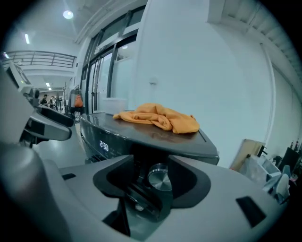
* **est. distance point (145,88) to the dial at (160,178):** 987 millimetres.
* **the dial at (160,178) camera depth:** 115 millimetres.
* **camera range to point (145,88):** 927 millimetres.
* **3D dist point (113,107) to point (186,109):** 749 millimetres.
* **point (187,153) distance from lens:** 115 millimetres.
